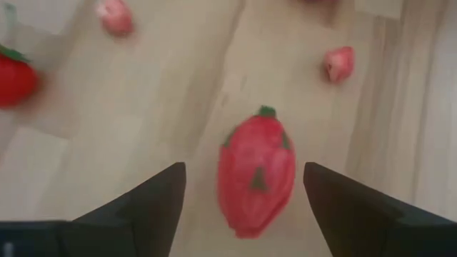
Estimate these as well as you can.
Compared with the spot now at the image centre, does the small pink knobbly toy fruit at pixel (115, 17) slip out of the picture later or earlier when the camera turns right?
earlier
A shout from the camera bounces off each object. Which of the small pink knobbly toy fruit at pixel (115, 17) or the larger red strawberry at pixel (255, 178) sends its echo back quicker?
the larger red strawberry
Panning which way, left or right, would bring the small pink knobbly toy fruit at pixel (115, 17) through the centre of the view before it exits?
left
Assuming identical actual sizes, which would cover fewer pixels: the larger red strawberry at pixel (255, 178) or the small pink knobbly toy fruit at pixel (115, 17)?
the small pink knobbly toy fruit
